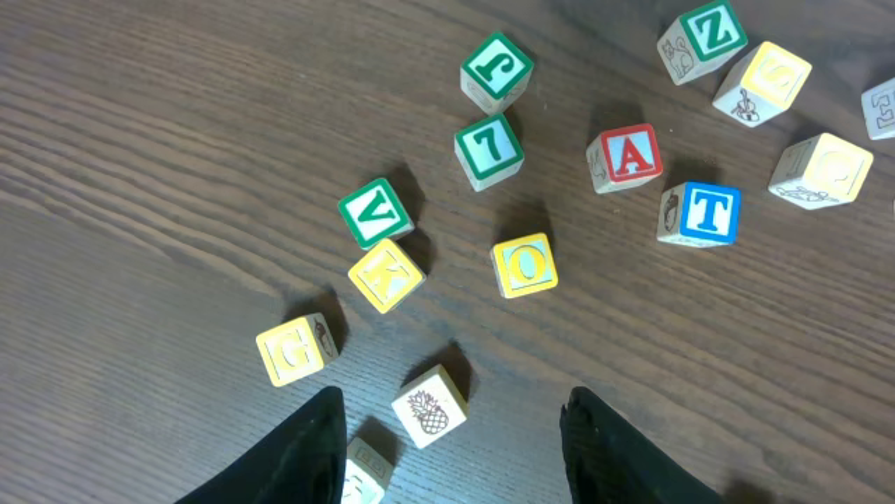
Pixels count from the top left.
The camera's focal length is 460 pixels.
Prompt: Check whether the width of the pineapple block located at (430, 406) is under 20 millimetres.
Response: No.

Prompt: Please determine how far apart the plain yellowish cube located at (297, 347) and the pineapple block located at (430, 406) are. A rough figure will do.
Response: 8 centimetres.

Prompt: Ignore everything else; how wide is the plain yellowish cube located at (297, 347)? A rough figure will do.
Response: 4 centimetres.

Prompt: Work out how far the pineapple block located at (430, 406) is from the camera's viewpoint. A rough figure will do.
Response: 24 centimetres.

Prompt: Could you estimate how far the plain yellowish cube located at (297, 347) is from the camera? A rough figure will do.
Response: 24 centimetres.

